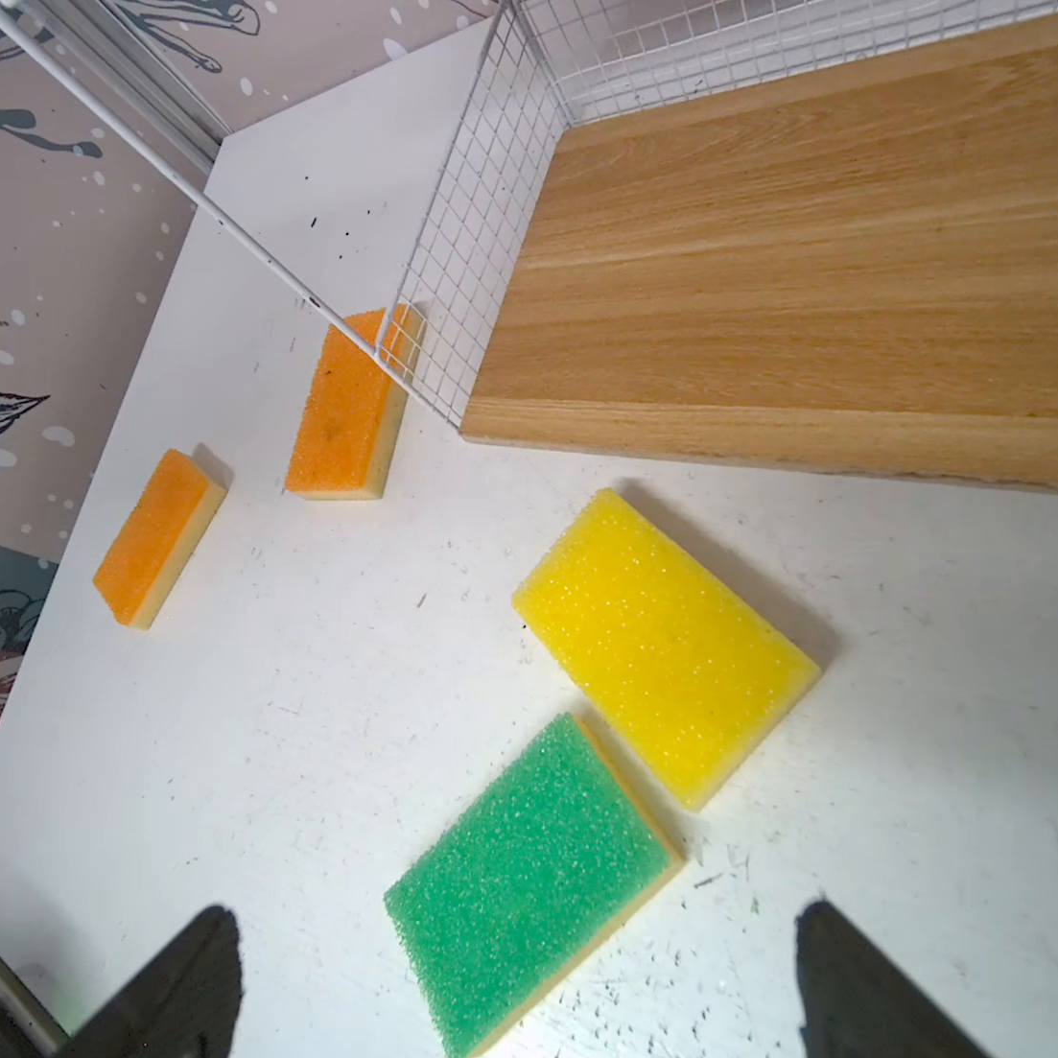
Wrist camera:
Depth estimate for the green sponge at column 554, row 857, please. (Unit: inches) 9.9 inches
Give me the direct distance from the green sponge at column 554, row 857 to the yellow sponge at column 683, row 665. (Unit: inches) 3.4 inches
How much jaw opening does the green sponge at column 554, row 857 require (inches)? 2.7 inches
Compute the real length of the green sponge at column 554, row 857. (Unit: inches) 4.6 inches
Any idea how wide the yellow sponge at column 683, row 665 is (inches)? 2.6 inches
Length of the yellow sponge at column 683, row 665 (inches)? 4.5 inches
